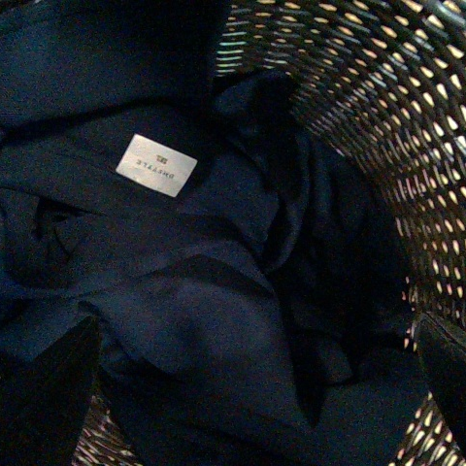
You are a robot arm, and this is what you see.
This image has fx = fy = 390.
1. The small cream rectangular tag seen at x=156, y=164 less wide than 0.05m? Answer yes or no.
yes
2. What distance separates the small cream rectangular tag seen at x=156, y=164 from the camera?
The z-distance from the camera to the small cream rectangular tag seen at x=156, y=164 is 20.9cm.
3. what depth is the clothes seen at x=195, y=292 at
The depth of the clothes seen at x=195, y=292 is 20.3cm.
